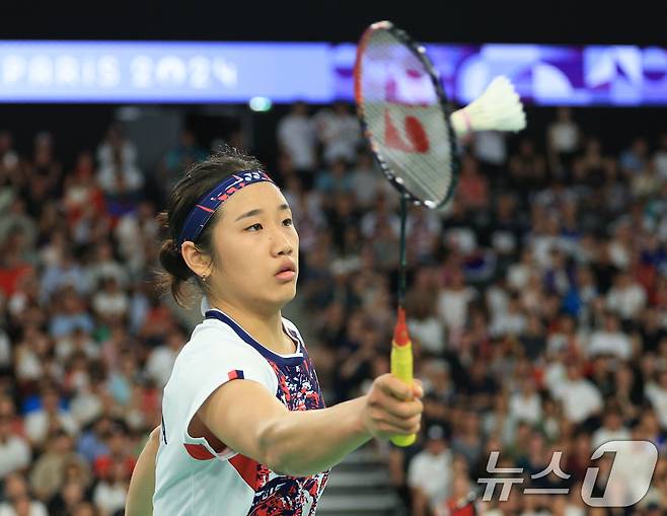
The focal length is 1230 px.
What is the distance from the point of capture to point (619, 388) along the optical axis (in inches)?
468

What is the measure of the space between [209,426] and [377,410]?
0.58 meters

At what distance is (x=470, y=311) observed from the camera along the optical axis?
12.9 m

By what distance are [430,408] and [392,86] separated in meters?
8.55

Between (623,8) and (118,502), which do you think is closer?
(118,502)

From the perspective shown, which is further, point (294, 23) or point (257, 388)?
point (294, 23)

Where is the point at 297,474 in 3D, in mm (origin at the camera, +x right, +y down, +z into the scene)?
(-79, 475, 2691)

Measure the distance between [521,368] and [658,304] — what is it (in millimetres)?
2541

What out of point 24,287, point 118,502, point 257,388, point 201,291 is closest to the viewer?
point 257,388

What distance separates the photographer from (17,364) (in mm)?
11836

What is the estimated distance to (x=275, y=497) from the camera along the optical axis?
10.4 ft

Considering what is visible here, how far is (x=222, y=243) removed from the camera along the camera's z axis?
3213mm

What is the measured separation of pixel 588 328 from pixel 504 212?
2.22 m

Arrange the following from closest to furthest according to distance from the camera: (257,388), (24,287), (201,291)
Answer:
(257,388)
(201,291)
(24,287)

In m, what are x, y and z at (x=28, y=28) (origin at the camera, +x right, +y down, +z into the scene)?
(-3.45, -2.60, 13.93)

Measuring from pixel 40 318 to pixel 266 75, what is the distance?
384cm

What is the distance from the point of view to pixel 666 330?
43.2 ft

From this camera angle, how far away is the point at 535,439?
1044 centimetres

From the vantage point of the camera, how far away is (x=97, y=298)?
1274 cm

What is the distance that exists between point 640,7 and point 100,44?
6408 mm

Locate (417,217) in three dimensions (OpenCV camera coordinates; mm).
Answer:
(988, -479, 14523)

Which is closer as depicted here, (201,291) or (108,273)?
(201,291)

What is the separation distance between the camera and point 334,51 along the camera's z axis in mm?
14047
